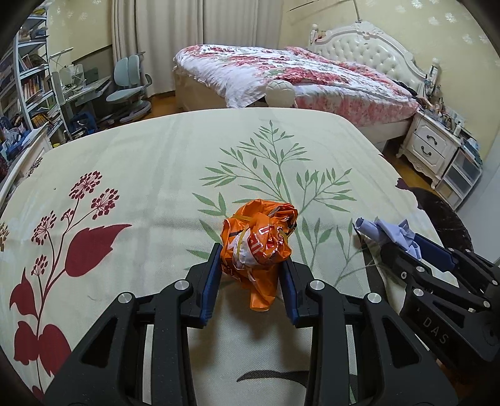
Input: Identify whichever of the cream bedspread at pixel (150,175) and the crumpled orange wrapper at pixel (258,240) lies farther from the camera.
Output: cream bedspread
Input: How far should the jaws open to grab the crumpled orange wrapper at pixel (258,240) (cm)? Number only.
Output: 3.2
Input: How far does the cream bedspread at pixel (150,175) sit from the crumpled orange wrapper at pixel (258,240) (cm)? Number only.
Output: 16.1
